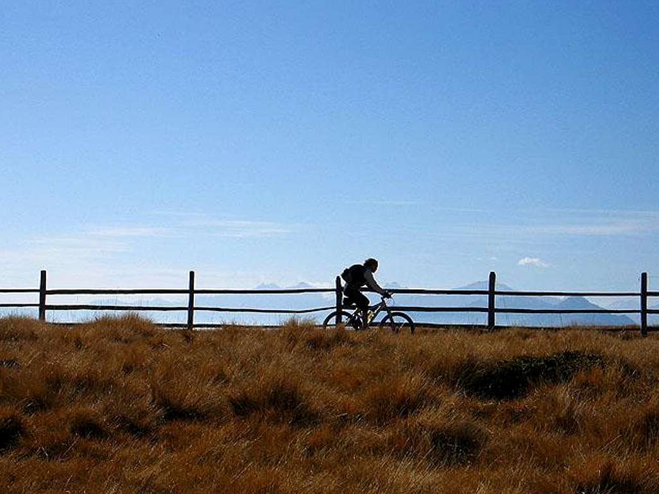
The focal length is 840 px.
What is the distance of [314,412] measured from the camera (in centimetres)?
891

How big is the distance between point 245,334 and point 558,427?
6.95 meters

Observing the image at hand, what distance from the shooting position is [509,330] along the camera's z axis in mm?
20129

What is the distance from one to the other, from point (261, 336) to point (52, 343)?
3408 millimetres

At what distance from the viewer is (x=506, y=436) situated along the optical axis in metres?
8.53

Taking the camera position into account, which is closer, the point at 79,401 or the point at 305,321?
the point at 79,401

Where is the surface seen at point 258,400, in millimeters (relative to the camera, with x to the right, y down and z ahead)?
(-772, 1663, 9070)

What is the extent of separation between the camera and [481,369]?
11.0 meters

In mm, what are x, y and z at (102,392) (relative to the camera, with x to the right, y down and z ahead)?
(-2435, 1566, 8991)

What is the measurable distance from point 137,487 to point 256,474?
94 cm

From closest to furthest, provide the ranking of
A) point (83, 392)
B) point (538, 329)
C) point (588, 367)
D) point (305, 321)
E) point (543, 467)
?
1. point (543, 467)
2. point (83, 392)
3. point (588, 367)
4. point (305, 321)
5. point (538, 329)

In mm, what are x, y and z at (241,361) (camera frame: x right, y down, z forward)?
(-1157, 1501, 11007)

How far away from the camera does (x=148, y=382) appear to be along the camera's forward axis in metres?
9.41

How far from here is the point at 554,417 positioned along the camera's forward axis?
9034 millimetres

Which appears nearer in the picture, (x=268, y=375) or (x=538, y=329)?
(x=268, y=375)

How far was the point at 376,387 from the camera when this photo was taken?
31.3 feet

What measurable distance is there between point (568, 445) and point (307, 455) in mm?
2585

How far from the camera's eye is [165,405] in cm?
891

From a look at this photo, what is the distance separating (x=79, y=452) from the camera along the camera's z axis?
744 centimetres

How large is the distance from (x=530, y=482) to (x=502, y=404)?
275 centimetres

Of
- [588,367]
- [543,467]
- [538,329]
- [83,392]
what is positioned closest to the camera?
[543,467]

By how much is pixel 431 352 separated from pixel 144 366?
3.97m

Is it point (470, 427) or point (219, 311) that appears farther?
point (219, 311)
